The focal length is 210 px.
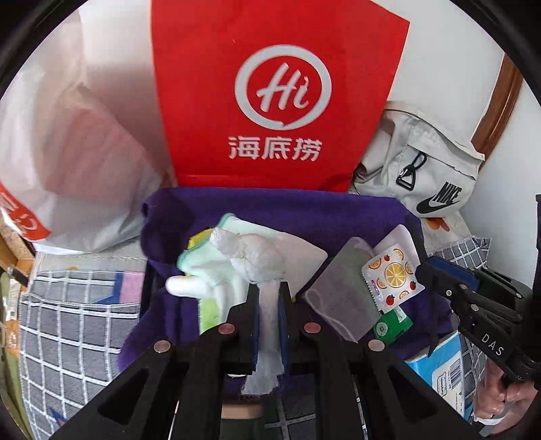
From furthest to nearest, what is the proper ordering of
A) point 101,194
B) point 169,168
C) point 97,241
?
1. point 169,168
2. point 97,241
3. point 101,194

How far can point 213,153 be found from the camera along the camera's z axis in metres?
0.199

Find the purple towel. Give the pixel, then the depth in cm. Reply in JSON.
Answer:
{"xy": [304, 210], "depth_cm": 25.7}

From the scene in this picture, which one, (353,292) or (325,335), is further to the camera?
(353,292)

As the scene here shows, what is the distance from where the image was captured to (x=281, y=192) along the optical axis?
9.59 inches

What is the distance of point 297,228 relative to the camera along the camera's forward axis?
253mm

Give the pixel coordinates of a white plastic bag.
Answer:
(68, 152)

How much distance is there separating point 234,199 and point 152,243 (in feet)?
0.343

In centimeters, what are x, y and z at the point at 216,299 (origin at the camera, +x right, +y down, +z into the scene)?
(-3.5, 4.3, 13.4)

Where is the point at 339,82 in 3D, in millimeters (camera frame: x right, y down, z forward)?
(65, -139, 142)

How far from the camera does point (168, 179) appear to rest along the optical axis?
23.6cm

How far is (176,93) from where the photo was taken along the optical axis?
13.7 cm

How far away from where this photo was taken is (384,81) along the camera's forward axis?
139 mm

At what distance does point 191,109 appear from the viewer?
6.04 inches

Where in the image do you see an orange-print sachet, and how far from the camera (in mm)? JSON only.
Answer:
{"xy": [392, 274], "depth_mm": 199}

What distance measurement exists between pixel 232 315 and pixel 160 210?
14.5cm

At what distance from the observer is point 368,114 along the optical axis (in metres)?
0.174

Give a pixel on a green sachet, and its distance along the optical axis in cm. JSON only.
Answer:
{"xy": [392, 325], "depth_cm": 19.1}

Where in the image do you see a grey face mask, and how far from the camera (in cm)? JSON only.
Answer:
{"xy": [341, 288], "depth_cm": 20.7}

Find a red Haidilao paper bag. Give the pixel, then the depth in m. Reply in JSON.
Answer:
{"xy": [277, 91], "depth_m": 0.149}

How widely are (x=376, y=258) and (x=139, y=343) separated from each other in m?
0.247

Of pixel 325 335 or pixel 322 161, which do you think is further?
pixel 322 161

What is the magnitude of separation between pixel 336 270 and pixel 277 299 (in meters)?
0.130
